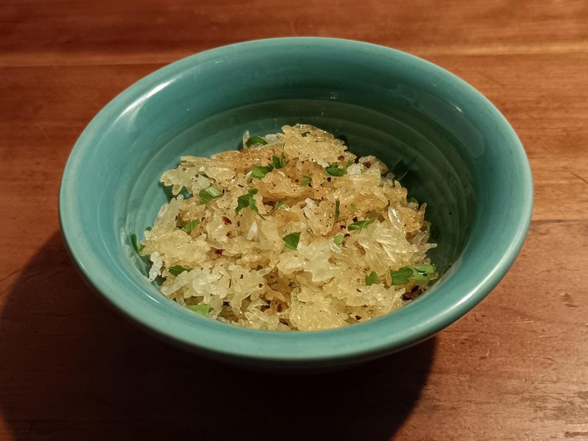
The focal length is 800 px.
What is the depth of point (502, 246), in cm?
20.8
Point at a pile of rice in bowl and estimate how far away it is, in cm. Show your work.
Pixel: (290, 234)
Opposite edges: (147, 229), (434, 244)
Apparent size = sqrt((434 - 147)^2 + (244 - 229)^2) = 287 px
Physical size: about 8.8 cm
Depth = focal length * physical size / apparent size = 800 * 8.8 / 287 = 24.5 cm
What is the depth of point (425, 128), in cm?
25.8
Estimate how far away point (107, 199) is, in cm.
24.0
